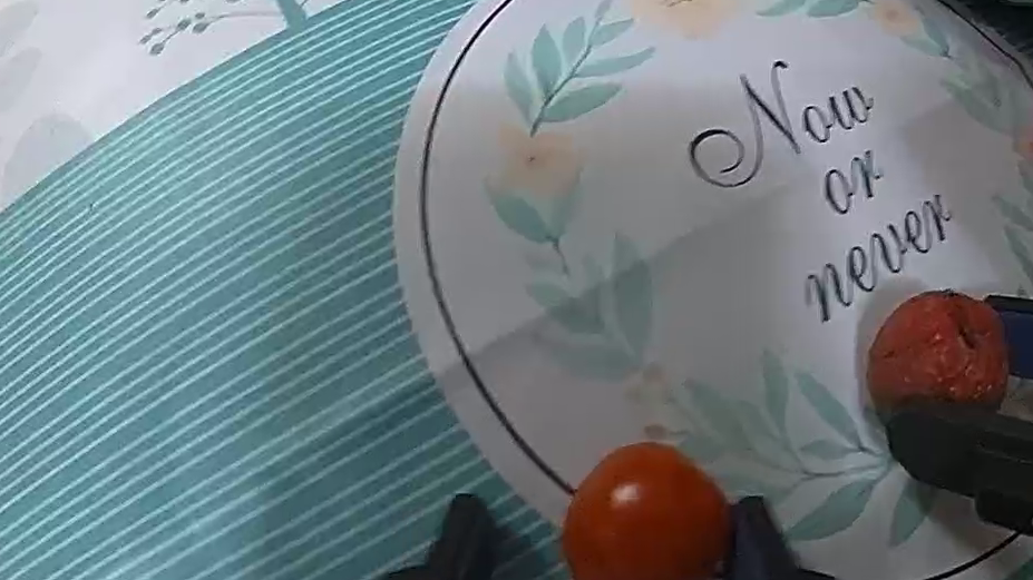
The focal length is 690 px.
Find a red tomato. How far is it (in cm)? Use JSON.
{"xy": [649, 526], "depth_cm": 10.7}
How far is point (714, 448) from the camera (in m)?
0.135
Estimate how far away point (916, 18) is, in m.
0.180
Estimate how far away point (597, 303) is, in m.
0.142
